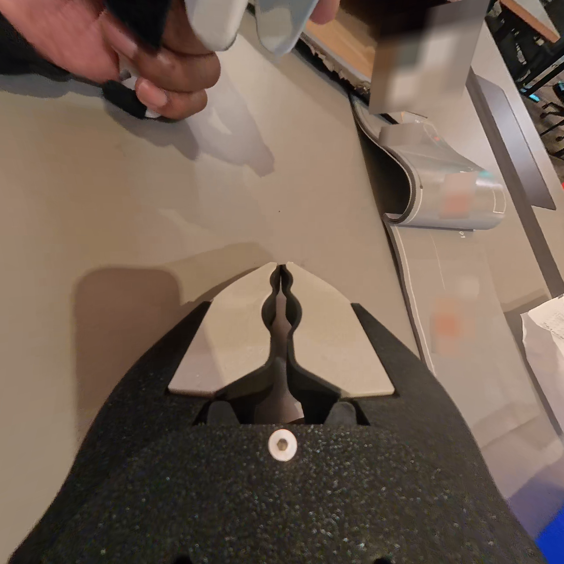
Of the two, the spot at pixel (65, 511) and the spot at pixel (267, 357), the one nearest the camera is the spot at pixel (65, 511).
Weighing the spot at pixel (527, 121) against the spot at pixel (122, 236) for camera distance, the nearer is the spot at pixel (122, 236).
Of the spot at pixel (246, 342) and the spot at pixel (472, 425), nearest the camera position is the spot at pixel (246, 342).
